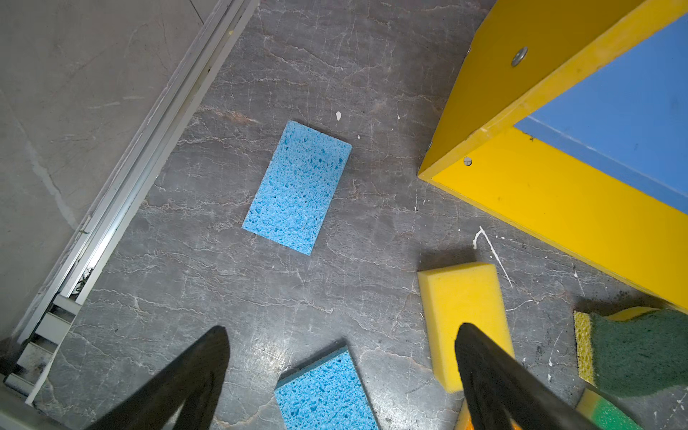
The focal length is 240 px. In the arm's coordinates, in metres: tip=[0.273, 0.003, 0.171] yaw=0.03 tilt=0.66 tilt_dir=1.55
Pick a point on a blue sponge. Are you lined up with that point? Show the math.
Blue sponge: at (292, 199)
Spot straight below the gripper: (334, 288)
Error right in the image ≈ -0.043 m
Error up in the image ≈ 0.085 m
Image right, in the arm's axes = (cos(yaw), sin(yaw)) = (cos(0.03), sin(0.03)) = (1.000, 0.030)
Image up, in the arm's axes = (-sin(yaw), cos(yaw)) = (-0.030, 1.000)
Move = error right · image right + error up · image up = -0.043 · (1.000, 0.030) + 0.085 · (-0.030, 1.000) = (-0.046, 0.084) m
Target = tip + move = (0.273, 0.003) + (-0.046, 0.084) = (0.227, 0.087) m
Length of the move = √((-0.046)² + 0.084²) = 0.096 m
Lined up (within 0.02 m)? 0.096 ≥ 0.02, so no
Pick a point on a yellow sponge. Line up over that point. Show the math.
Yellow sponge: at (459, 290)
Spot straight below the gripper: (334, 288)
Error right in the image ≈ 0.120 m
Error up in the image ≈ 0.000 m
Image right, in the arm's axes = (cos(yaw), sin(yaw)) = (cos(0.03), sin(0.03)) = (1.000, 0.030)
Image up, in the arm's axes = (-sin(yaw), cos(yaw)) = (-0.030, 1.000)
Move = error right · image right + error up · image up = 0.120 · (1.000, 0.030) + 0.000 · (-0.030, 1.000) = (0.120, 0.004) m
Target = tip + move = (0.273, 0.003) + (0.120, 0.004) = (0.393, 0.007) m
Length of the move = √(0.120² + 0.004²) = 0.120 m
Lined up before the move (within 0.02 m)? 0.120 ≥ 0.02, so no
